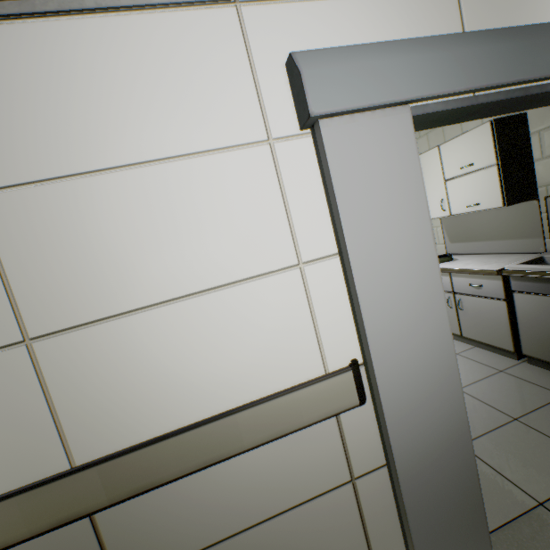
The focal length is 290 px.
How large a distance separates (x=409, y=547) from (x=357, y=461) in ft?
1.62

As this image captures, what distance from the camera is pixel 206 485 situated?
3.72ft

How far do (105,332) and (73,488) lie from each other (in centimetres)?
53

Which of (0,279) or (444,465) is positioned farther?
(444,465)

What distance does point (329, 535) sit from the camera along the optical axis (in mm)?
1274

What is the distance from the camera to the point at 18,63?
913 mm

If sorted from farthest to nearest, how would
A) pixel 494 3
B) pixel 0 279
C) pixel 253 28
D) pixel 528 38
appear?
pixel 494 3
pixel 528 38
pixel 253 28
pixel 0 279

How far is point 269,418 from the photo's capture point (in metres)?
1.12

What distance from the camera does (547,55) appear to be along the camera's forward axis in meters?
1.22

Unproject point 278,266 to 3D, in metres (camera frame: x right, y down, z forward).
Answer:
(0.01, -0.04, 1.15)

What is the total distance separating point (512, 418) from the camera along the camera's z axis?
216cm

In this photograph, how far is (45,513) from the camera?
3.15ft

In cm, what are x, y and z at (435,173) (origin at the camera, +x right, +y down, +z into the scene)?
(185, -117, 329)

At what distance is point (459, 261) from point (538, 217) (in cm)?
82

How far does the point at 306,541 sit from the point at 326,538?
97 mm

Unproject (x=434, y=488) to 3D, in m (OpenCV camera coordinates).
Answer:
(0.72, 0.96, 1.28)

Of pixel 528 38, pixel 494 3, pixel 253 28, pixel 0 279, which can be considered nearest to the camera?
pixel 0 279

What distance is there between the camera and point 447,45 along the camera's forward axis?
1.13 m

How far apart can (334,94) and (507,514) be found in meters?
2.26

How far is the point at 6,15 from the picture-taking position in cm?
89

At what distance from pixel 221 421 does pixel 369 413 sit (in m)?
0.66

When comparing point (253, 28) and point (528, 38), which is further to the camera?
point (528, 38)
